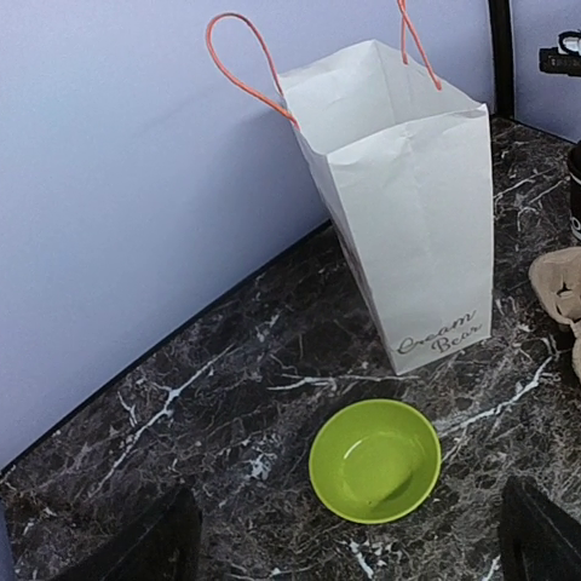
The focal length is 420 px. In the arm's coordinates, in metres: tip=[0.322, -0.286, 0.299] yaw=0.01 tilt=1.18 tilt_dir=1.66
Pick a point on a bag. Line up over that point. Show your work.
Bag: pixel (413, 206)
Where the gripper would land: (417, 575)
Error right in the image ≈ 0.036 m
Error up in the image ≈ 0.212 m
Image right, in the arm's axes = (cos(yaw), sin(yaw)) = (cos(0.01), sin(0.01)) = (1.000, 0.010)
Image up, in the arm's axes = (-sin(yaw), cos(yaw)) = (-0.010, 1.000)
Move = error right · image right + error up · image up = 0.036 · (1.000, 0.010) + 0.212 · (-0.010, 1.000) = (0.034, 0.212) m
Target = tip + move = (0.322, -0.286) + (0.034, 0.212) = (0.356, -0.074) m
Length of the move = √(0.034² + 0.212²) = 0.215 m
Already lined up (within 0.02 m)? 0.215 ≥ 0.02, so no
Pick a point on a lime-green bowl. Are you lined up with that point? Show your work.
Lime-green bowl: pixel (374, 460)
Where the gripper would land: (417, 575)
Error right in the image ≈ -0.030 m
Error up in the image ≈ 0.110 m
Image right, in the arm's axes = (cos(yaw), sin(yaw)) = (cos(0.01), sin(0.01)) = (1.000, 0.010)
Image up, in the arm's axes = (-sin(yaw), cos(yaw)) = (-0.010, 1.000)
Move = error right · image right + error up · image up = -0.030 · (1.000, 0.010) + 0.110 · (-0.010, 1.000) = (-0.031, 0.110) m
Target = tip + move = (0.322, -0.286) + (-0.031, 0.110) = (0.291, -0.176) m
Length of the move = √((-0.031)² + 0.110²) = 0.114 m
Lined up (within 0.02 m)? 0.114 ≥ 0.02, so no
